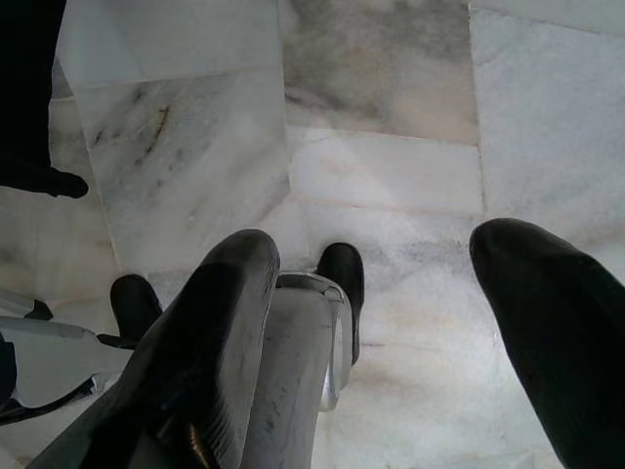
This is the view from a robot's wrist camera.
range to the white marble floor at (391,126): 627mm.
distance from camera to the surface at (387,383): 621mm.
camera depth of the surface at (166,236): 638mm.
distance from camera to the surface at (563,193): 619mm.
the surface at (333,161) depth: 629mm.
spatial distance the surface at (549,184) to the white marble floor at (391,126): 265mm.
